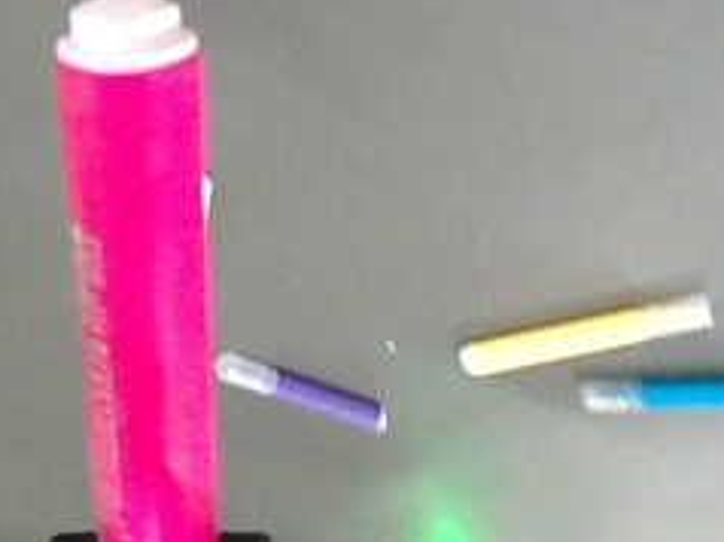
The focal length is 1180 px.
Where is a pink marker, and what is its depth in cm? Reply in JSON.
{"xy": [129, 59], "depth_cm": 12.1}
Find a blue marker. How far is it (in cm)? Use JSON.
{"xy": [603, 394], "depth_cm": 70.8}
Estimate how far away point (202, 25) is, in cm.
40.1
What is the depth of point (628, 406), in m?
0.733
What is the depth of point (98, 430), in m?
0.140
